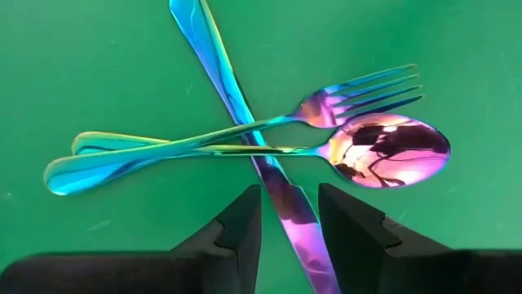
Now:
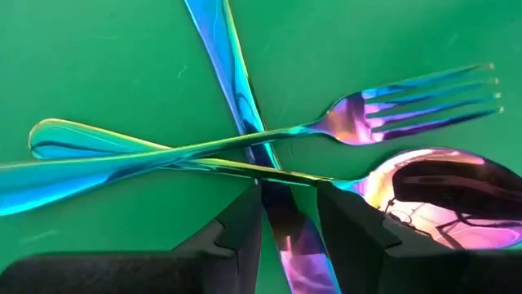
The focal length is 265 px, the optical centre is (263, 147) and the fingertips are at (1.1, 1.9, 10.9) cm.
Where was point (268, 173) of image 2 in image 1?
[259, 150]
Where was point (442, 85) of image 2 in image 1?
[379, 82]
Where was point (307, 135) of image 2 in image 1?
[288, 122]
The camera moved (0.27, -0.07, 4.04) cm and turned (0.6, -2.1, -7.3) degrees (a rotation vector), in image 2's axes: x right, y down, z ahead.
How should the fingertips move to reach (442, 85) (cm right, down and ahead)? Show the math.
Same point in image 1: (379, 82)
Lens distortion: small
Without the rotation = (379, 82) rotated by (-0.6, 2.1, 7.3) degrees = (398, 100)
Shift in x = 398 - 442 = -44 px
Pixels from centre = 398 - 263 = 135 px
Depth = (focal length × move right - pixels from centre × move ahead) / shift = (265 × 0.27 - 135 × 4.04) / (-44) = (71.55 - 545.4) / (-44) = -473.85 / (-44) = 10.8 cm
Right of the camera = (x - centre x) × depth / focal length = (442 - 263) × 10.8 / 265 = 7.3 cm
Down from the camera = (y - centre y) × depth / focal length = (85 - 147) × 10.8 / 265 = -2.5 cm
From the fingertips = (right, down, depth) - fingertips = (7.3, -2.5, 10.8) - (1.1, 1.9, 10.9) = (6.2, -4.4, -0.1) cm
Would the fingertips close on that exact spot? no
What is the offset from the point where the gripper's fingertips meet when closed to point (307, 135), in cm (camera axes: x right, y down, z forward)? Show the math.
Same point in image 1: (288, 122)
Lens distortion: small
Without the rotation = (288, 122) rotated by (-0.6, 2.1, 7.3) degrees = (301, 129)
Shift in x = 301 - 307 = -6 px, too small to triangulate
Depth by eye ≈ 10.5 cm
Right of the camera = (x - centre x) × depth / focal length = (307 - 263) × 10.5 / 265 = 1.7 cm
Down from the camera = (y - centre y) × depth / focal length = (135 - 147) × 10.5 / 265 = -0.5 cm
From the fingertips = (right, down, depth) - fingertips = (1.7, -0.5, 10.5) - (1.1, 1.9, 10.9) = (0.6, -2.4, -0.4) cm
Would the fingertips close on that exact spot? no
